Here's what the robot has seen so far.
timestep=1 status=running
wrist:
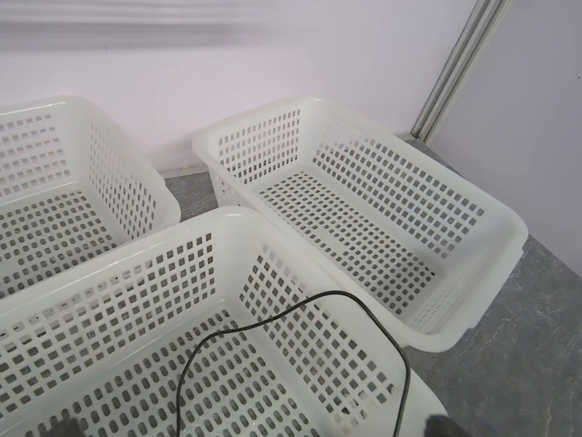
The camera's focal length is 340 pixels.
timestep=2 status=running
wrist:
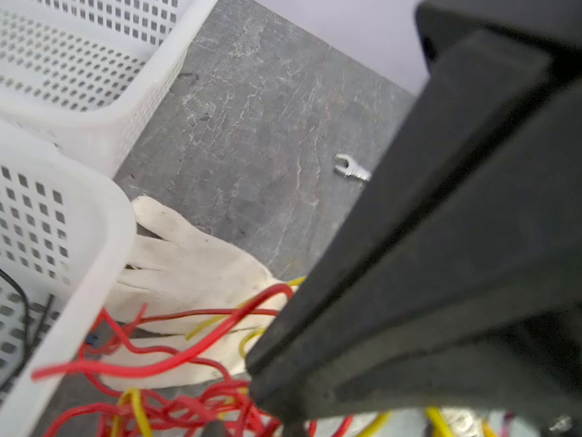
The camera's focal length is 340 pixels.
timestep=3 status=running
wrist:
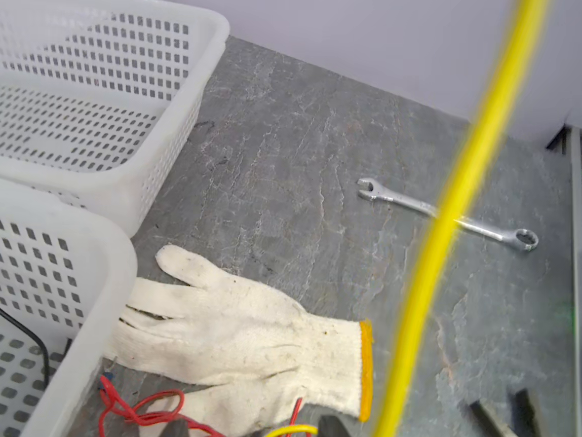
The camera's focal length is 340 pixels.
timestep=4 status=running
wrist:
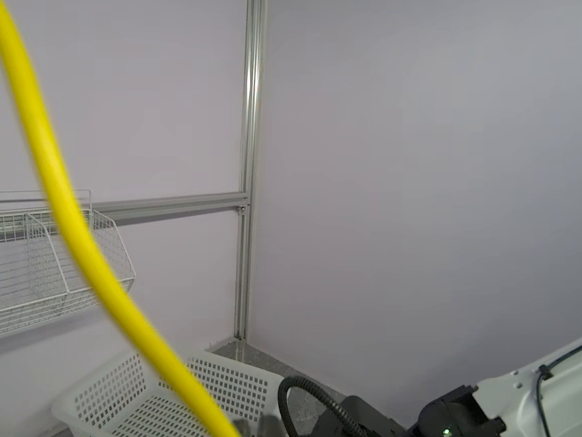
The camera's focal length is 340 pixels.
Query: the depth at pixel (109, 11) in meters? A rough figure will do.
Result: about 0.60 meters
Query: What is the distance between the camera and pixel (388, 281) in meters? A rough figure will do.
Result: about 0.78 meters
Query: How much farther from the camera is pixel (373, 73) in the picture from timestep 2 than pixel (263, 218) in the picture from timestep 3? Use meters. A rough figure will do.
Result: 0.19 meters
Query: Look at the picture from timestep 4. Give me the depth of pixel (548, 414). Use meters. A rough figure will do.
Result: about 0.30 meters
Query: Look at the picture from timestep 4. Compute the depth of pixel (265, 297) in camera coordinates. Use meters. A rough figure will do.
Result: about 0.97 meters
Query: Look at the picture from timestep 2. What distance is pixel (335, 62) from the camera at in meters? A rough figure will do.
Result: about 0.51 meters
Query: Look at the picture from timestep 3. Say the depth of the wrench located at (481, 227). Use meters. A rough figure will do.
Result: about 0.37 meters
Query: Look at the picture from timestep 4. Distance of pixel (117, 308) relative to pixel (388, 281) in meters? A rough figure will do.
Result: about 0.78 meters
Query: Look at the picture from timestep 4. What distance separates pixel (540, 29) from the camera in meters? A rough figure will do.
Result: about 0.62 meters
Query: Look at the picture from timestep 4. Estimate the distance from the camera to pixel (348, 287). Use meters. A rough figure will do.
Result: about 0.83 meters
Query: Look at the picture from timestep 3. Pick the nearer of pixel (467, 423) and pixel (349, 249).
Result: pixel (467, 423)
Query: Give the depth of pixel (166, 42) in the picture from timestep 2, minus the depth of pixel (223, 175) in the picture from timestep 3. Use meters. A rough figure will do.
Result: -0.12 meters
